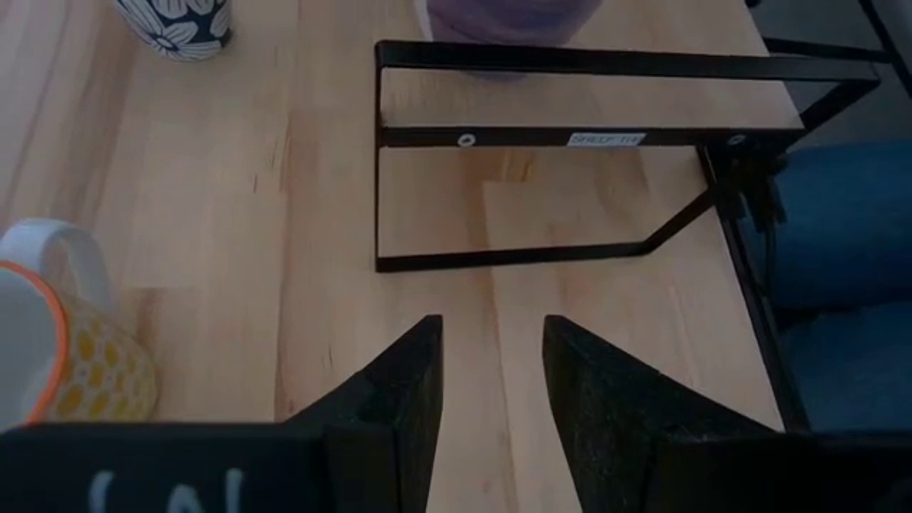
Facing the camera, which way do I nudge the yellow-patterned mug near (64, 362) so it gets nearer the purple mug near (508, 22), my right or left?
left

When the purple mug near (508, 22) is pulled away from the yellow-patterned mug near (64, 362), which side of the purple mug near (508, 22) goes first, right or left?
right

If a waterline drawn on the image rose steadily from its bottom edge, which of the yellow-patterned mug near (64, 362) or the purple mug near (508, 22) would it reach first?
the yellow-patterned mug

